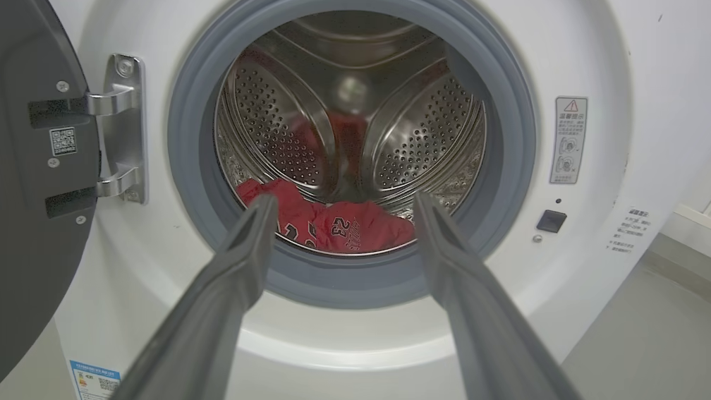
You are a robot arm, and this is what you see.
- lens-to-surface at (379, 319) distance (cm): 42.0
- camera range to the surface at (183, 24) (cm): 26.8
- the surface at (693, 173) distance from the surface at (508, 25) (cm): 21.6
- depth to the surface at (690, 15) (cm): 23.8
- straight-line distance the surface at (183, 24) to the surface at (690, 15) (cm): 38.8
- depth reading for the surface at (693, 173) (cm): 29.8
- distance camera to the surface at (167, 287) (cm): 38.9
